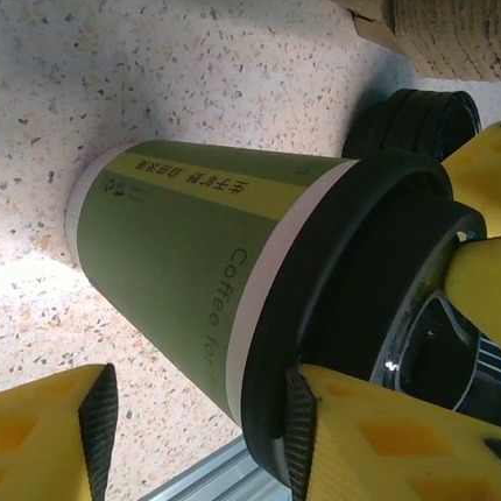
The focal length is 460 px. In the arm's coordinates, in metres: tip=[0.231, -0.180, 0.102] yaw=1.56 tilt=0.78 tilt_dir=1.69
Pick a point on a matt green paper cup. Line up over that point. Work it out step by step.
Matt green paper cup: at (169, 245)
Going straight down, the gripper lands at: (8, 245)
Offset right in the image ≈ 0.020 m
Offset up in the image ≈ 0.014 m
Image right, in the arm's axes = (cos(yaw), sin(yaw)) = (cos(1.56), sin(1.56)) = (0.011, 1.000)
Image up, in the arm's axes = (-sin(yaw), cos(yaw)) = (-1.000, 0.011)
Move = offset right × image right + offset up × image up = 0.020 × (0.011, 1.000) + 0.014 × (-1.000, 0.011) = (-0.014, 0.020) m
New position = tip + move = (0.231, -0.180) + (-0.014, 0.020) = (0.217, -0.160) m
Length of the move = √((-0.014)² + 0.020²) = 0.024 m
Lined up to begin with (within 0.02 m)? 0.024 ≥ 0.02, so no
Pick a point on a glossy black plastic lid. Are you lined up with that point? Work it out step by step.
Glossy black plastic lid: at (331, 280)
Going straight down, the gripper lands at: (8, 245)
Offset right in the image ≈ 0.026 m
Offset up in the image ≈ 0.019 m, ignoring height (the point only appears below the landing spot because of the viewpoint)
Image right, in the arm's axes = (cos(yaw), sin(yaw)) = (cos(1.56), sin(1.56)) = (0.011, 1.000)
Image up, in the arm's axes = (-sin(yaw), cos(yaw)) = (-1.000, 0.011)
Move = offset right × image right + offset up × image up = 0.026 × (0.011, 1.000) + 0.019 × (-1.000, 0.011) = (-0.019, 0.026) m
New position = tip + move = (0.231, -0.180) + (-0.019, 0.026) = (0.212, -0.154) m
Length of the move = √((-0.019)² + 0.026²) = 0.032 m
Lined up (within 0.02 m)? 0.032 ≥ 0.02, so no
